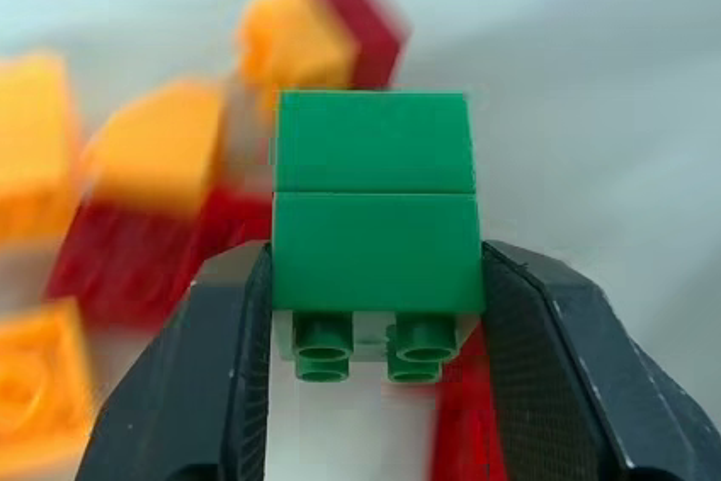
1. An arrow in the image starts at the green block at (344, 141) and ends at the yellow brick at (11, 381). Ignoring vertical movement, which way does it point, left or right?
left
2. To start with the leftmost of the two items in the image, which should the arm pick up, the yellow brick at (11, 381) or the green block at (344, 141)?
the yellow brick
